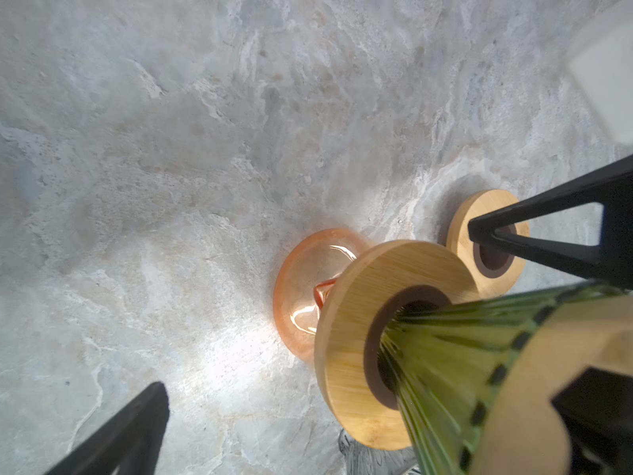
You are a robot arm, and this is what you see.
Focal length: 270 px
Question: Check which of point (397, 170) and point (302, 209) is farther from the camera.
(A) point (397, 170)
(B) point (302, 209)
Answer: A

Question: How far does point (354, 303) lie from the point of view of this shot?
(A) 23.8 centimeters
(B) 47.0 centimeters
(C) 6.1 centimeters
(D) 12.1 centimeters
Answer: D

Question: What's the straight distance from point (348, 91) over to point (571, 259)?
(A) 9.0 centimeters
(B) 18.2 centimeters
Answer: B

Question: Find the distance between point (348, 91) and the camera.
(A) 22.4 centimeters
(B) 42.2 centimeters
Answer: A

Question: Give me the depth of point (71, 400).
(A) 8.7 centimeters
(B) 15.8 centimeters
(C) 52.2 centimeters
(D) 28.7 centimeters
Answer: B

Question: Is point (496, 226) out past 40 centimeters from the camera?
(A) Yes
(B) No
Answer: B

Question: What's the distance between point (71, 400) and point (496, 226)?
(A) 8.8 centimeters
(B) 16.0 centimeters
(C) 29.1 centimeters
Answer: C

